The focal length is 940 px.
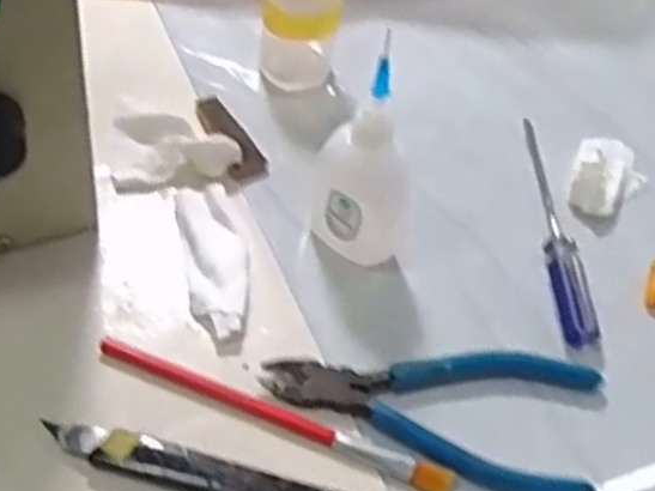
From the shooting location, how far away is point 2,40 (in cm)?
32.1

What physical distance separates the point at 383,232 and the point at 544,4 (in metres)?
0.21

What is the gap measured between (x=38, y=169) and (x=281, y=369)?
0.415 ft

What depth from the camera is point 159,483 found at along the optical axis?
34.7cm

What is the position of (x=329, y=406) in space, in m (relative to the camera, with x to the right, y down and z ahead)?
(0.001, 0.063, 0.366)

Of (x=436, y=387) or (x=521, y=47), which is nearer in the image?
(x=436, y=387)

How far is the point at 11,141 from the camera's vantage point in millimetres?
329

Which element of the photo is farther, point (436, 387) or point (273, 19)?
point (273, 19)

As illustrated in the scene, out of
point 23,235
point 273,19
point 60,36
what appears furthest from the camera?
point 273,19

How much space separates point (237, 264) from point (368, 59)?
158mm

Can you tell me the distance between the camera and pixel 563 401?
0.39 m

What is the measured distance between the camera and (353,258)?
16.26 inches

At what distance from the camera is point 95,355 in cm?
37.3

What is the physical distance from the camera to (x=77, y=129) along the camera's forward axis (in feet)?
1.18

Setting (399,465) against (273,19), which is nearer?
(399,465)

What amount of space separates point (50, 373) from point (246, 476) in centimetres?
8.7

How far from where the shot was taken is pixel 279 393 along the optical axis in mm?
368

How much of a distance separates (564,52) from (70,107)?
292 mm

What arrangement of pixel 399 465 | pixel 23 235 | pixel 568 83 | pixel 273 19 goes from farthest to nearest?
pixel 568 83 > pixel 273 19 > pixel 23 235 > pixel 399 465

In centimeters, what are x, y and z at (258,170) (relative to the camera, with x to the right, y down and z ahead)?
(-3.3, -3.5, 44.1)

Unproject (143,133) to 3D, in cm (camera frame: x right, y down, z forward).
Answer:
(-8.9, -5.4, 44.7)

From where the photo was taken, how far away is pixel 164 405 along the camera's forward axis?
1.191 feet

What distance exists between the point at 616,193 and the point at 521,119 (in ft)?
0.20
